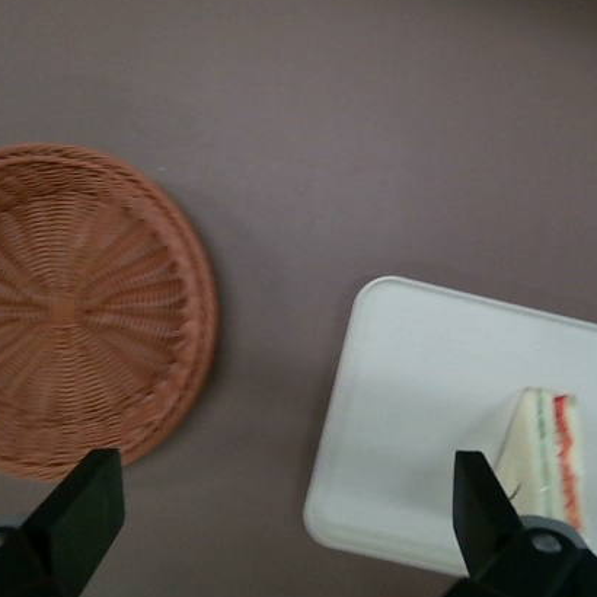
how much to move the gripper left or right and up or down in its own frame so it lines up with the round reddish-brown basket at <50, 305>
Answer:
Move 253 millimeters left and 35 millimeters down.
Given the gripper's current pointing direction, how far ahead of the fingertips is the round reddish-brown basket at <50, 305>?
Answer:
The round reddish-brown basket at <50, 305>: 365 millimeters.
